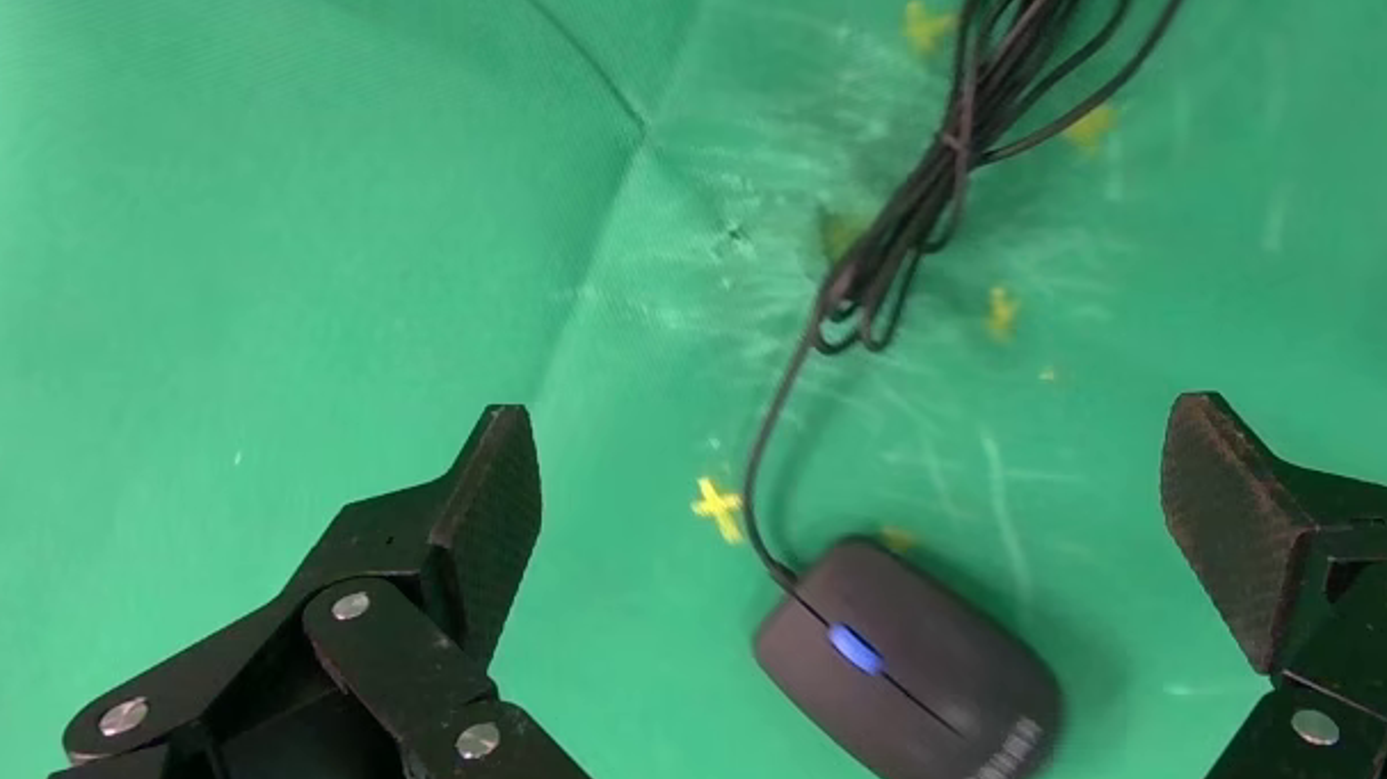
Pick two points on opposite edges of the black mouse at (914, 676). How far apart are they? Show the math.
Real size ≈ 6.1 cm
Edge pixels: (856, 758), (968, 602)
Apparent size = √((968 − 856)² + (758 − 602)²) = 192 px
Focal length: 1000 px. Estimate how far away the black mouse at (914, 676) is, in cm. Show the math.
Depth = focal length × real size ÷ apparent size = 1000 × 6.1 ÷ 192 = 31.8 cm
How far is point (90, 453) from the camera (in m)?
0.25
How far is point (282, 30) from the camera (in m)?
0.23
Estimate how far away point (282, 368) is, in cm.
25.6
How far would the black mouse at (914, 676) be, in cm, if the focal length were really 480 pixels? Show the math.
Depth = focal length × real size ÷ apparent size = 480 × 6.1 ÷ 192 = 15.2 cm
